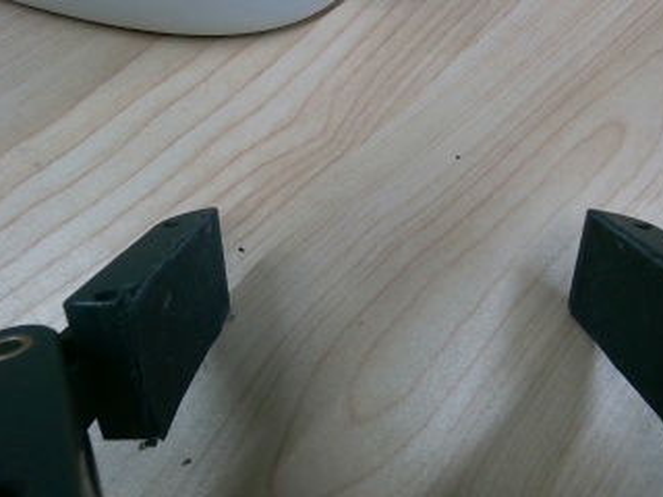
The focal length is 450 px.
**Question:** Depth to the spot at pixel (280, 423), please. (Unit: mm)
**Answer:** 92mm

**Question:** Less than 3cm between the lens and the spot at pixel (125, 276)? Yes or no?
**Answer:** no

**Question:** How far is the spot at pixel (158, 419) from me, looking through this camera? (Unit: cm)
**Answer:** 6.9cm

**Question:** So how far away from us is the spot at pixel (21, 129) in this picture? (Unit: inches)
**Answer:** 5.0in

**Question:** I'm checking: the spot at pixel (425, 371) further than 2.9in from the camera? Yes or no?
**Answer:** yes

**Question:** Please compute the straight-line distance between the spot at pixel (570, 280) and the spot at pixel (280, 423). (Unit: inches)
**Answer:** 2.8in

